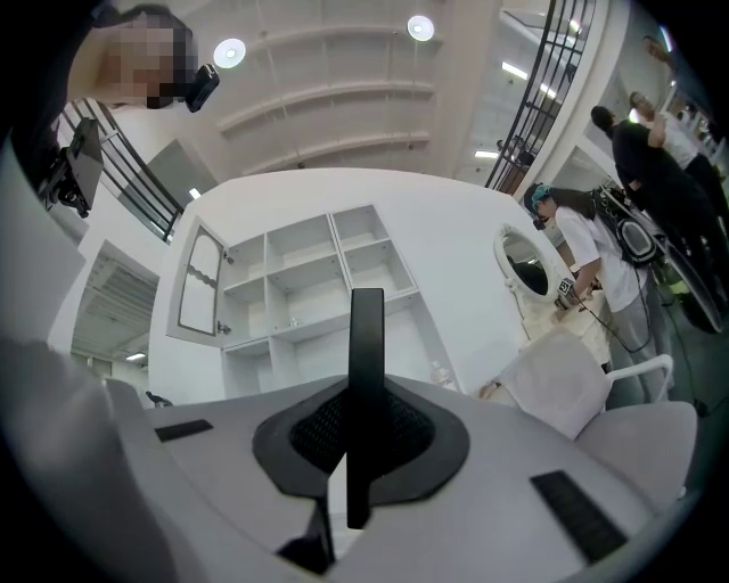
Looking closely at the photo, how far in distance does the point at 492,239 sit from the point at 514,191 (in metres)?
3.300

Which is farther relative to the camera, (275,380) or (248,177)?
(248,177)

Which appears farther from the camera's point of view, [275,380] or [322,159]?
[322,159]

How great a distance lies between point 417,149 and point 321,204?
4.834 m

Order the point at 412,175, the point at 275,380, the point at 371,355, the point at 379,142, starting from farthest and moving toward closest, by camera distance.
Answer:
1. the point at 379,142
2. the point at 412,175
3. the point at 275,380
4. the point at 371,355

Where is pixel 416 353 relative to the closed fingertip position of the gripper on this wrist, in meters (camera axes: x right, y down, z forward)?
(0.277, 0.293, 0.777)

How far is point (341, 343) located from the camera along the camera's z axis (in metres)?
0.919

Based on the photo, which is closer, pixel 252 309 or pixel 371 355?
pixel 371 355

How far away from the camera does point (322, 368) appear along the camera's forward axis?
0.869 meters

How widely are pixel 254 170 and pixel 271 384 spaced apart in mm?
4977

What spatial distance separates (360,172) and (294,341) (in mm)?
1733

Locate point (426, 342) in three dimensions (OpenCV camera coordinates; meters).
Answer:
(0.312, 0.272, 0.848)

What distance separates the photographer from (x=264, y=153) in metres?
3.156

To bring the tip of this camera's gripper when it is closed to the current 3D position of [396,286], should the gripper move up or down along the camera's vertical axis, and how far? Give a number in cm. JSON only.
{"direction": "up", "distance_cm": 7.4}

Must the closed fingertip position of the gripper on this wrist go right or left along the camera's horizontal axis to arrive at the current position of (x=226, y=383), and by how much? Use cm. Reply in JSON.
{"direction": "left", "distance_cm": 63.7}

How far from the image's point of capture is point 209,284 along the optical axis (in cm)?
69.6

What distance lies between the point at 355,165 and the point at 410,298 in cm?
498.5

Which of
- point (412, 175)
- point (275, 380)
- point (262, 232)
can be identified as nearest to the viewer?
point (275, 380)

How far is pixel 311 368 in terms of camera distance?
869 mm

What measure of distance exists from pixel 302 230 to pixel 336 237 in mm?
290

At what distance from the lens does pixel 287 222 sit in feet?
4.246

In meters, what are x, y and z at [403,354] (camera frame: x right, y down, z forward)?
(0.200, 0.349, 0.884)

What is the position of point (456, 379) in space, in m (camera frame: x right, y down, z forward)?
(0.340, 0.341, 0.568)

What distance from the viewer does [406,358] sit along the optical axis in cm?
87.5

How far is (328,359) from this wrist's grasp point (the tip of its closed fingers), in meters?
0.869

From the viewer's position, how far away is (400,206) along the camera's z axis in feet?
4.458

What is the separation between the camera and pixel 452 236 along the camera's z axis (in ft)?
3.996
